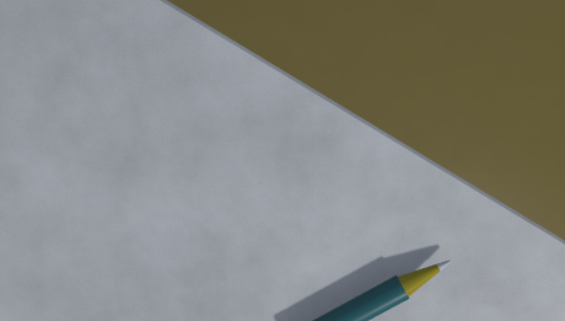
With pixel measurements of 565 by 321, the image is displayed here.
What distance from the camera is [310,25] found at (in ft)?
4.111

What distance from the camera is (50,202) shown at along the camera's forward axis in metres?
0.367

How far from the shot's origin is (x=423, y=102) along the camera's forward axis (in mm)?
1271

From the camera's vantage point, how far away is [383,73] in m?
1.264

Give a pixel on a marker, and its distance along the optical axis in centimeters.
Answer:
(360, 310), 35.7 centimeters

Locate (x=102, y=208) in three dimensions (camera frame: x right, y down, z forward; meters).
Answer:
(-0.112, 0.030, 0.367)

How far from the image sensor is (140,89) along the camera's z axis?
0.356 meters

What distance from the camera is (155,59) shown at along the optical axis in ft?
1.160

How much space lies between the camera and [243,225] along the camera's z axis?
367 millimetres

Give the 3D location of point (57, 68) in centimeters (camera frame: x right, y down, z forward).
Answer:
(-13.3, -5.4, 35.5)

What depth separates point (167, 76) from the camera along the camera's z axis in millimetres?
355
